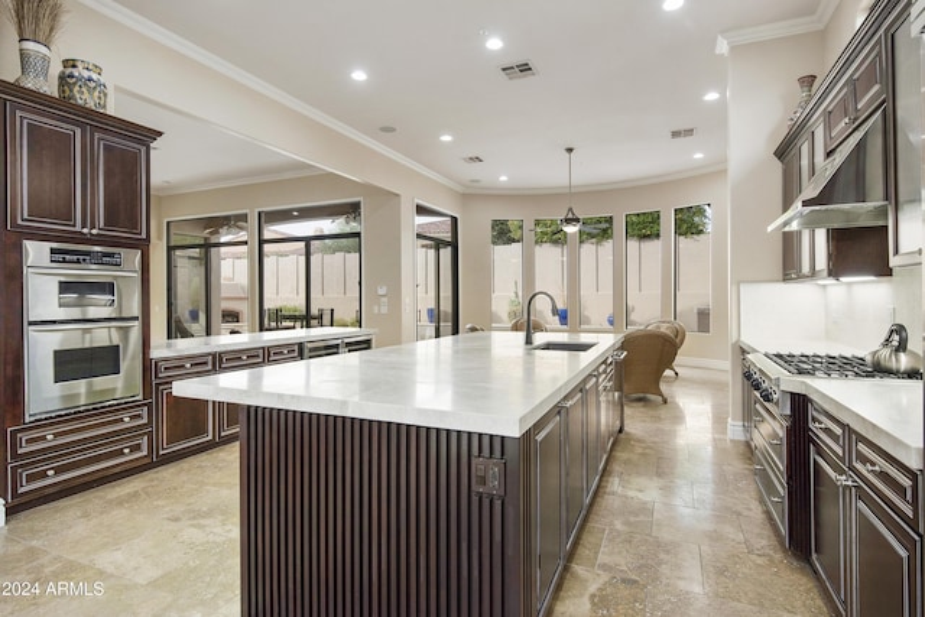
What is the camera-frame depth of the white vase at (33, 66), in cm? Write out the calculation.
Opposite edges: (32, 41), (33, 90)
True span across the view ≈ 28.9 cm
Apparent span = sqrt((33 - 32)^2 + (90 - 41)^2) = 49 px
Focal length ≈ 480 px
Depth = focal length * true span / apparent span = 480 * 28.9 / 49 = 283.1 cm
